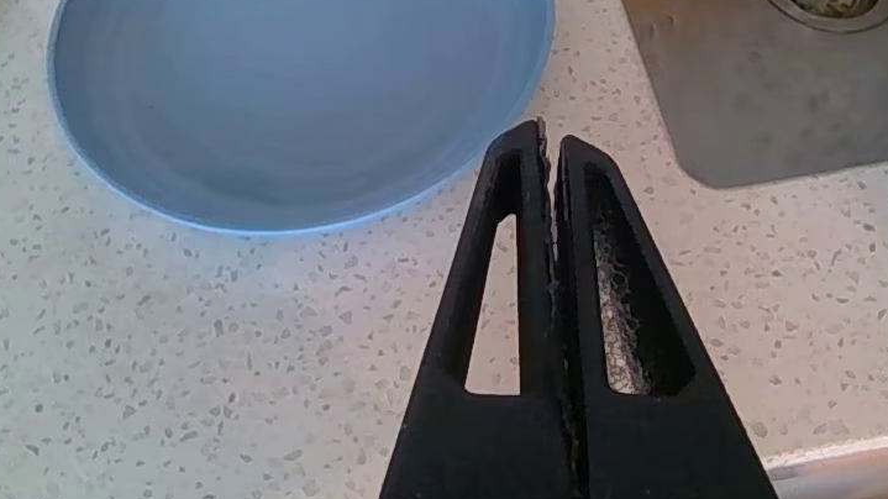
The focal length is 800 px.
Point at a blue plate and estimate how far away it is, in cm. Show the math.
Pixel: (301, 37)
Edge pixels: (47, 65), (553, 14)
Size in the image = √((553 − 47)² + (65 − 14)²) = 509 px
Actual size ≈ 20.0 cm
Distance from the camera = focal length × actual size / size in the image = 800 × 20.0 / 509 = 31.4 cm
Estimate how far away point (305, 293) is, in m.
0.29
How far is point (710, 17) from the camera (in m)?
0.64
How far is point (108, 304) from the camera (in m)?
0.29
